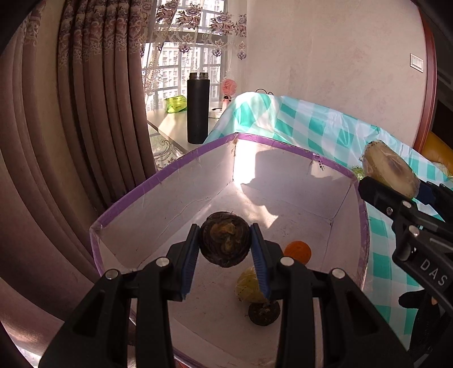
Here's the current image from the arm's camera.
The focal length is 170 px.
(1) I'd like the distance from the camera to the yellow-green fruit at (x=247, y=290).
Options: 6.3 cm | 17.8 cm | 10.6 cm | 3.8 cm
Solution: 17.8 cm
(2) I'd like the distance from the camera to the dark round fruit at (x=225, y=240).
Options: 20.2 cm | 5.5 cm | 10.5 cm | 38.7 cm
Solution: 10.5 cm
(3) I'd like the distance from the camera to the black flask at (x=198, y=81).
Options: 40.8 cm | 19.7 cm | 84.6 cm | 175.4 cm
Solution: 40.8 cm
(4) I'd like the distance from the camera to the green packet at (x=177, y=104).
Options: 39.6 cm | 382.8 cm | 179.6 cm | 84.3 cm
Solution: 84.3 cm
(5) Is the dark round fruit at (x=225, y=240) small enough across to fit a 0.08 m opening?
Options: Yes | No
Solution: Yes
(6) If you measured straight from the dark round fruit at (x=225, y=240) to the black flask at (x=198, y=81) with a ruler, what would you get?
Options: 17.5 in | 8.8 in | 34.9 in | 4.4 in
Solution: 17.5 in
